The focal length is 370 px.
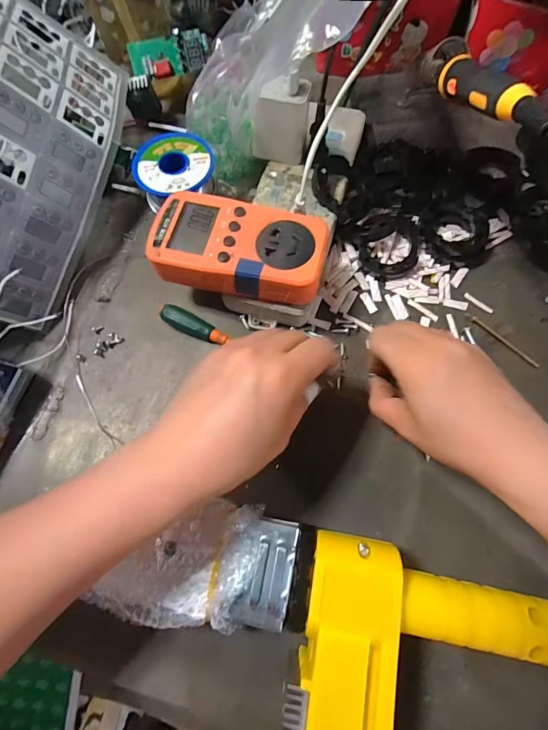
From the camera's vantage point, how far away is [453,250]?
1.043 ft

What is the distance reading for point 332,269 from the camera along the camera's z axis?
0.32m

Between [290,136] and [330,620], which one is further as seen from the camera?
[290,136]

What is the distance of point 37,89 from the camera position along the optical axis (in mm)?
275

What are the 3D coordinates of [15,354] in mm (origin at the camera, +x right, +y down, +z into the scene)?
(-221, -9, 313)

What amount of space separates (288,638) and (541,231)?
0.39 meters

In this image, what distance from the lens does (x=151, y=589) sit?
228 millimetres

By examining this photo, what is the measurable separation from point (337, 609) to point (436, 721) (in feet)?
0.36

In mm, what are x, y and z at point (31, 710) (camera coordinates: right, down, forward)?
(-156, 222, 235)

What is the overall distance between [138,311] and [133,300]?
0.040 feet

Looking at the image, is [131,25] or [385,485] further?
[131,25]

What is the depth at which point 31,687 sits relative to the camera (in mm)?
238

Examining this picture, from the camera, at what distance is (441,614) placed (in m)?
0.21

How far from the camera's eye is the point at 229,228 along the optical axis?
26.7 cm

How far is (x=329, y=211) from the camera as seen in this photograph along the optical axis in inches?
12.35

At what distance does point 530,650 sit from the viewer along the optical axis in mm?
198

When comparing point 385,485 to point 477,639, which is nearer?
point 477,639

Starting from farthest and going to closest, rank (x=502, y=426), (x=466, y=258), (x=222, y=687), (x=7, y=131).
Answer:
(x=466, y=258), (x=7, y=131), (x=222, y=687), (x=502, y=426)

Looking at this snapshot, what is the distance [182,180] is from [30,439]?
0.24 meters

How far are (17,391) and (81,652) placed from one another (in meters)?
0.19

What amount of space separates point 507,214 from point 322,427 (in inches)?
10.47

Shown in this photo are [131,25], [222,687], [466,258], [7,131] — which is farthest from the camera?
[131,25]

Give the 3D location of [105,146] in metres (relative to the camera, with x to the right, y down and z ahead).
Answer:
(-0.144, -0.187, 0.313)
